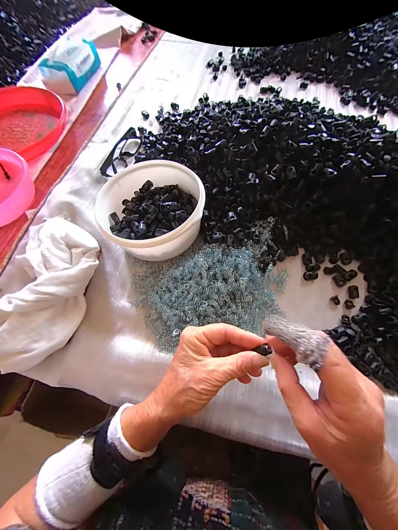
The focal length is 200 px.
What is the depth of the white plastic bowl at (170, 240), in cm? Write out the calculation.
Opposite edges: (94, 206), (204, 206)
True size: about 18.2 cm
Size in the image = 204 - 94 = 110 px
Depth = focal length * true size / size in the image = 200 * 18.2 / 110 = 33.1 cm
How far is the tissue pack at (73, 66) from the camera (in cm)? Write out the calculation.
Opposite edges: (37, 66), (100, 66)
True size: about 17.0 cm
Size in the image = 100 - 37 = 63 px
Depth = focal length * true size / size in the image = 200 * 17.0 / 63 = 54.0 cm
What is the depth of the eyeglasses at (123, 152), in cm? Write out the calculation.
Opposite edges: (136, 131), (102, 175)
True size: about 12.2 cm
Size in the image = sqrt((136 - 102)^2 + (175 - 131)^2) = 56 px
Depth = focal length * true size / size in the image = 200 * 12.2 / 56 = 43.6 cm
